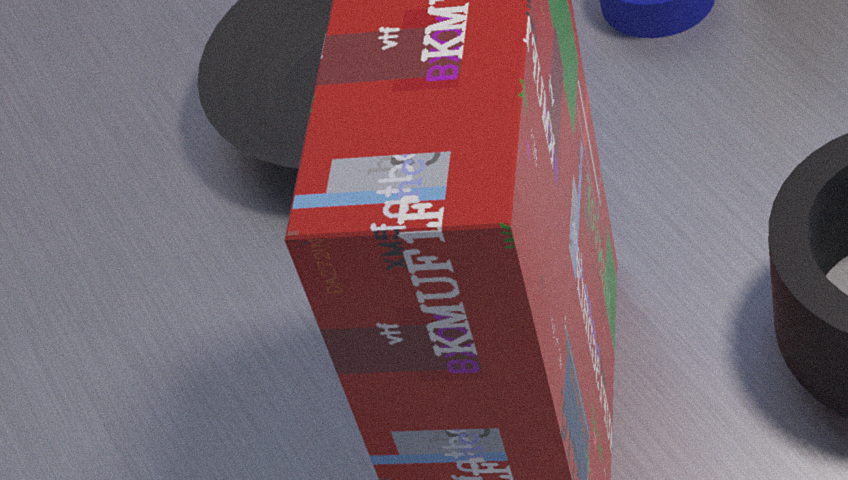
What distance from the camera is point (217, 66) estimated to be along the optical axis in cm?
72.6

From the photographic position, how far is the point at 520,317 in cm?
42.4

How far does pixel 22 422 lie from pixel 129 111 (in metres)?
0.167

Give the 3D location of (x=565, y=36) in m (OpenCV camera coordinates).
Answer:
(0.044, -0.063, 0.520)

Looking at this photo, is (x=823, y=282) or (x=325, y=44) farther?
(x=823, y=282)

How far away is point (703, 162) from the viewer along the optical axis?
26.08 inches

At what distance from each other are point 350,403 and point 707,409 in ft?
0.569

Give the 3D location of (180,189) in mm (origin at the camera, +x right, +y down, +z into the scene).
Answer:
(-103, -21, 711)

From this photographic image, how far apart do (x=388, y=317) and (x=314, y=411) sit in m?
0.197

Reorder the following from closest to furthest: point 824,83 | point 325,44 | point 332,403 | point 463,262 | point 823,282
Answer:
point 463,262 < point 325,44 < point 823,282 < point 332,403 < point 824,83

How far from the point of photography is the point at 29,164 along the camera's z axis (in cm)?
74.1

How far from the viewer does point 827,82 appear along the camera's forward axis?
0.678 metres

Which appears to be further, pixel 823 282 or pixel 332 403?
pixel 332 403

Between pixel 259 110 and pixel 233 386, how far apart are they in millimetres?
139

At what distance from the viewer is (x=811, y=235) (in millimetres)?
583

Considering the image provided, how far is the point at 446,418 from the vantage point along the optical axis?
46.1cm

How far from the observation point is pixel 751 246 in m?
0.630

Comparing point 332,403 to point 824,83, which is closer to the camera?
point 332,403

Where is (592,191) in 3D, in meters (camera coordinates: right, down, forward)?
(0.057, -0.016, 0.568)

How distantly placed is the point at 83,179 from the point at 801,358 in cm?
32.3

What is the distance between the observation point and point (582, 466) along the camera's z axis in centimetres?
50.3

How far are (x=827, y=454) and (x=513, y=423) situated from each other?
0.154 metres

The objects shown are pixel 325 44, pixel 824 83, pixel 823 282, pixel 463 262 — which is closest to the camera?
pixel 463 262
